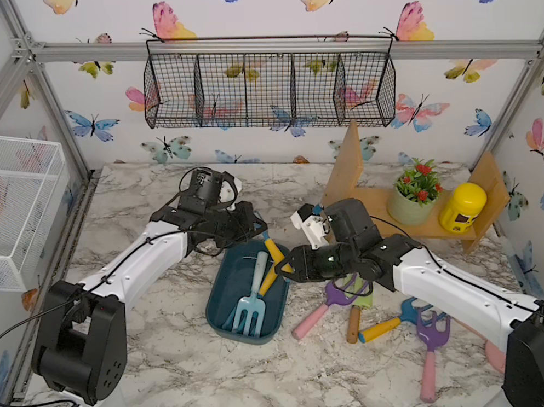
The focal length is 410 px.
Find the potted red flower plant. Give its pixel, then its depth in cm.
(421, 174), 90.1 cm
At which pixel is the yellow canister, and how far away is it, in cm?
(467, 201), 92.1 cm
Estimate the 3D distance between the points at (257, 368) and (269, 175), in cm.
56.1
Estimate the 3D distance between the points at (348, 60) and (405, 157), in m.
0.416
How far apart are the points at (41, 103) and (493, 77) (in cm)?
113.0
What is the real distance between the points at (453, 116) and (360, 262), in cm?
69.4
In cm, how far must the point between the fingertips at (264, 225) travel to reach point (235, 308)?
21.1
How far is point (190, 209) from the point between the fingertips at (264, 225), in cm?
21.7
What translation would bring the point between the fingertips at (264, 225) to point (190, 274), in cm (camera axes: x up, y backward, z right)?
-12.5, -13.3, -18.0
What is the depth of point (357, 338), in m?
0.902
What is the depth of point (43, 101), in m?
1.031
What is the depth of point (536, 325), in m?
0.488
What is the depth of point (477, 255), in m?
1.051
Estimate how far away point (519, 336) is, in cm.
44.9
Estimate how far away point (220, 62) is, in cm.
95.4
